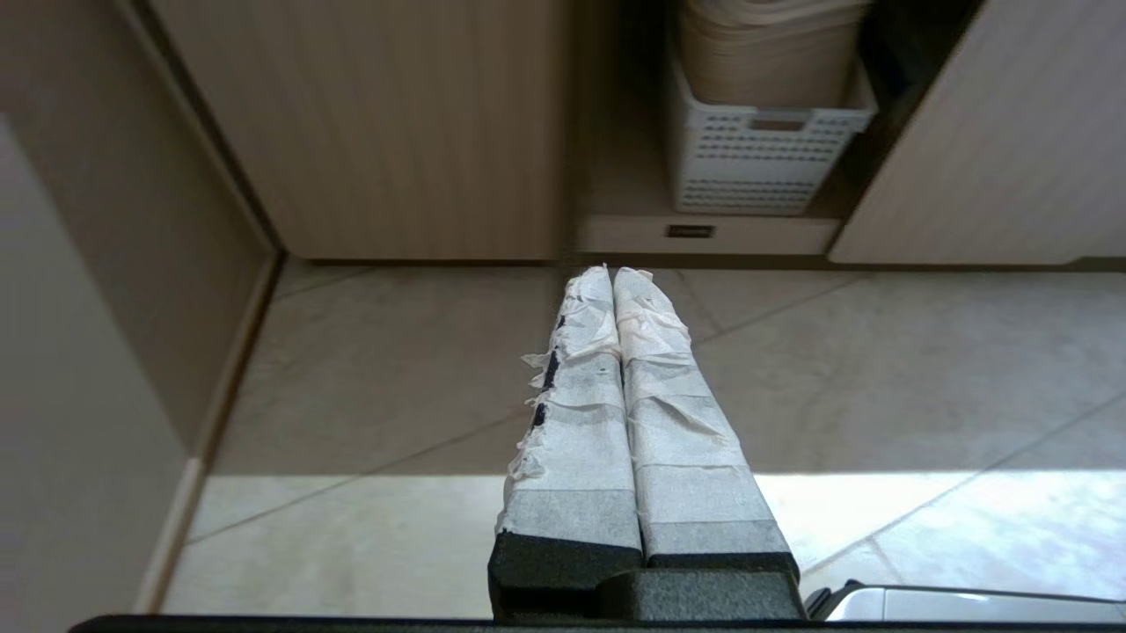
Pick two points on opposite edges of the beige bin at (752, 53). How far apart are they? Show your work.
Real size: about 22.5 cm
Edge pixels: (681, 53), (853, 53)
Size in pixels = 853 - 681 = 172 px
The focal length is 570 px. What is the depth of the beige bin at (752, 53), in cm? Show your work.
Depth = focal length * real size / size in pixels = 570 * 22.5 / 172 = 74.6 cm
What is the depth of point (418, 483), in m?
0.743
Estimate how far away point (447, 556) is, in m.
0.694
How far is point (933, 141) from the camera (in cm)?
71.7
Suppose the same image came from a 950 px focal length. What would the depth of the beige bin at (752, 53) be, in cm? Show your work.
Depth = focal length * real size / size in pixels = 950 * 22.5 / 172 = 124.3 cm
